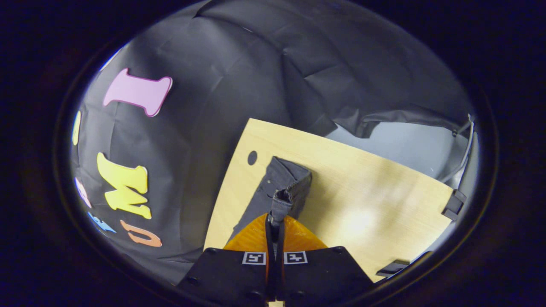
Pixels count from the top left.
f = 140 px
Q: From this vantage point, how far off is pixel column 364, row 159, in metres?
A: 0.222 m
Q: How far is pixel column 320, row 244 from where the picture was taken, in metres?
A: 0.076 m
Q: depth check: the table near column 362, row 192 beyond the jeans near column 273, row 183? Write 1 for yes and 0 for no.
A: 0
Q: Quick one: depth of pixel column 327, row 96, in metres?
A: 0.734 m
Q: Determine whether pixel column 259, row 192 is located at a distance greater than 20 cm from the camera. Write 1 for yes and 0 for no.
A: 1
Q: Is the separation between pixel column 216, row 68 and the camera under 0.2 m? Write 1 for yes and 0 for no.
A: 0
